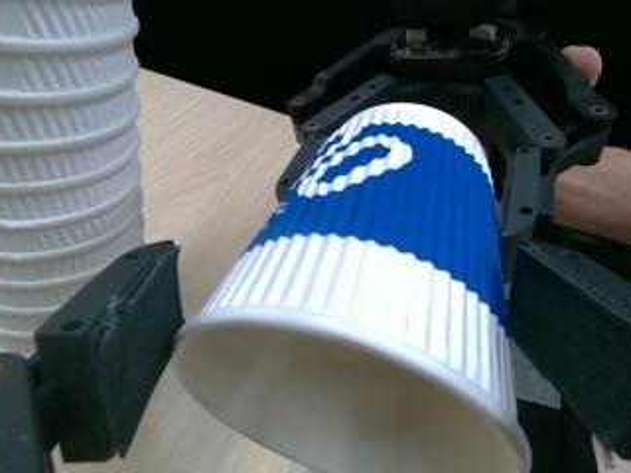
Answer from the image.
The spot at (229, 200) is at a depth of 0.376m.
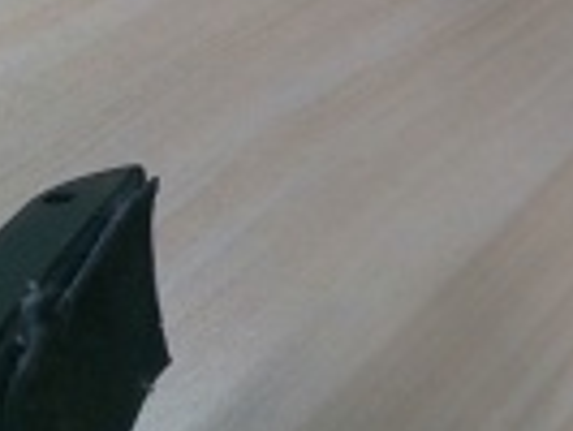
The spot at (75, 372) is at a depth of 0.080m.
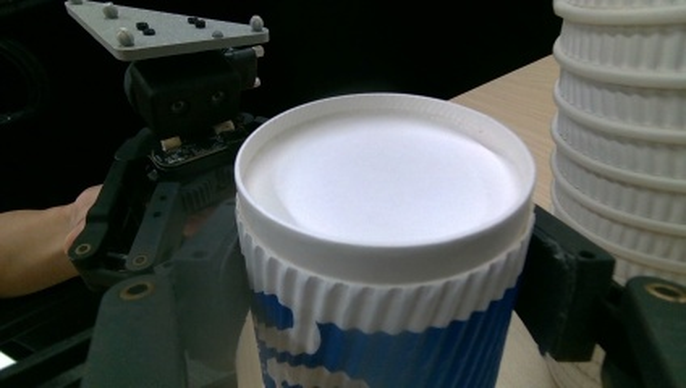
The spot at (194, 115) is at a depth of 0.165m.
